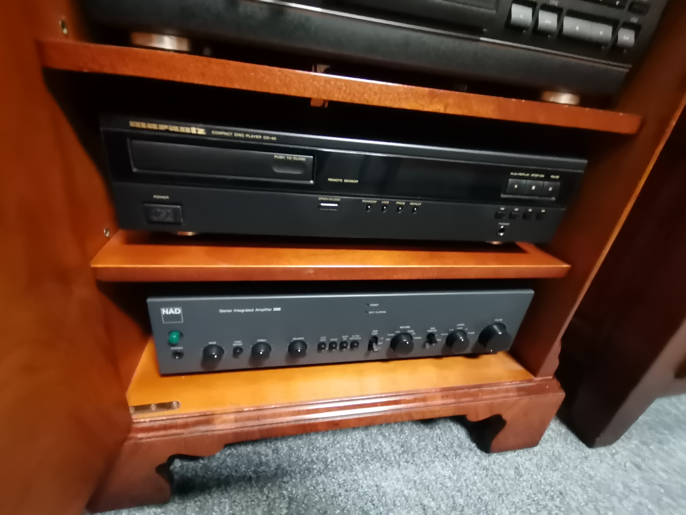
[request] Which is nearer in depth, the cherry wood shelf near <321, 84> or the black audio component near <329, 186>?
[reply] the cherry wood shelf
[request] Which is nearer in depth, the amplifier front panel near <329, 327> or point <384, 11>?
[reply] point <384, 11>
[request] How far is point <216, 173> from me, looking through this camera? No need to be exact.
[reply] Looks like 38 cm.
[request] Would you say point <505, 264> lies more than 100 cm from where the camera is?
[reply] No
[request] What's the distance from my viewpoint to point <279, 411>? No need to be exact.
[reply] 47 cm.
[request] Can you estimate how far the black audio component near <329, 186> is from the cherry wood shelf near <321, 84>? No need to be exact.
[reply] The distance is about 9 cm.
